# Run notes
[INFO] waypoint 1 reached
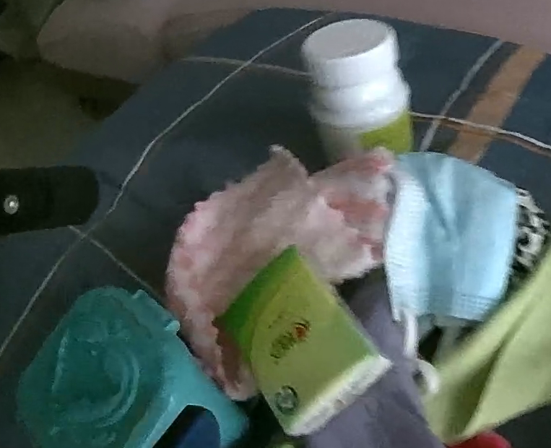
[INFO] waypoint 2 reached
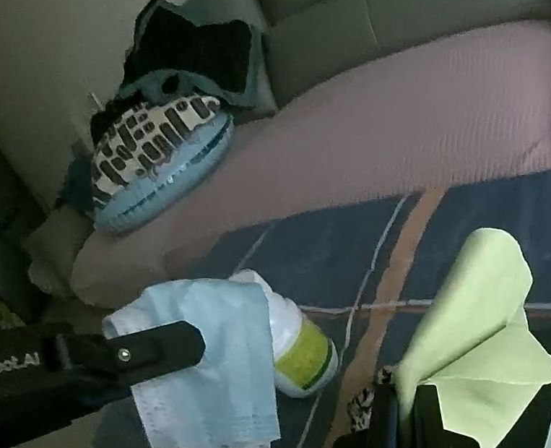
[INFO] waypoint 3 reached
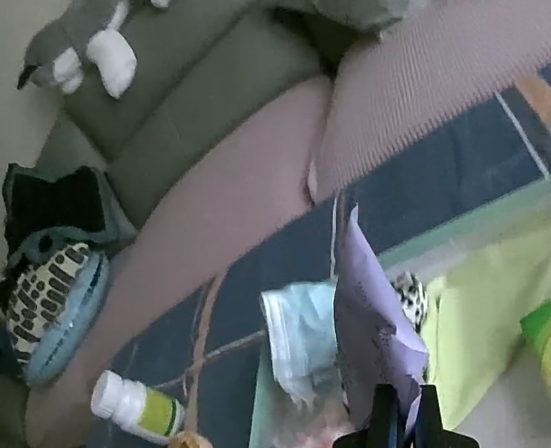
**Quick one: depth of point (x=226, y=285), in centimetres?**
54.5

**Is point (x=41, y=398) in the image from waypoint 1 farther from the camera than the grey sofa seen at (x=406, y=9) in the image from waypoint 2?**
no

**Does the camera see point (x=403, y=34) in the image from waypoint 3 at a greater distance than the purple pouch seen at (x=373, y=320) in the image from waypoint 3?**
yes

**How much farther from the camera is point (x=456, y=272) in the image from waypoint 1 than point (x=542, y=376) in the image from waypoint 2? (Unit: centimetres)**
6.0

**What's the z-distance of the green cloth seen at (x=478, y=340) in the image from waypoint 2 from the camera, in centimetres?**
13.0

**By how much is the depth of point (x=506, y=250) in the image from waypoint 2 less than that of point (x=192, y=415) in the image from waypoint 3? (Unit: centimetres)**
30.0

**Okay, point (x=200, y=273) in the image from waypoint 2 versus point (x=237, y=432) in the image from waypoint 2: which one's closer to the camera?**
point (x=237, y=432) in the image from waypoint 2

